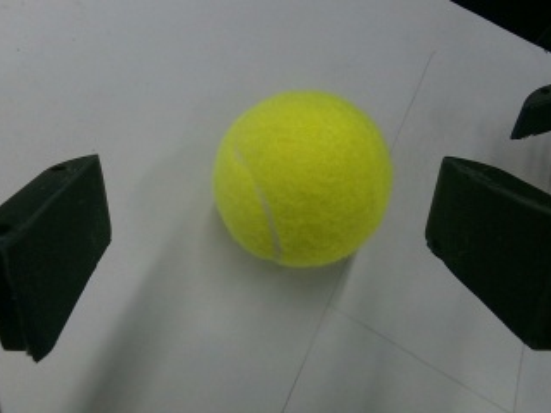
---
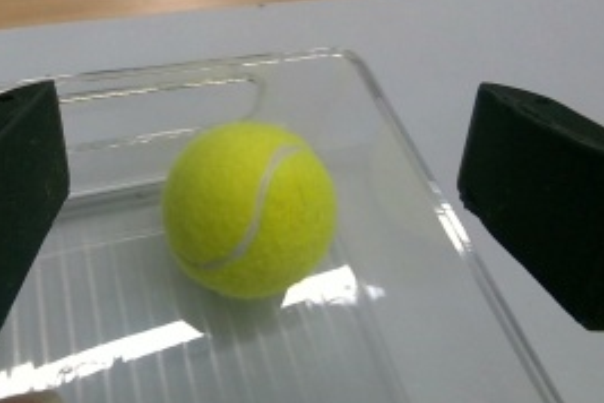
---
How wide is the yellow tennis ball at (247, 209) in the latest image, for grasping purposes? Around 6.3 cm.
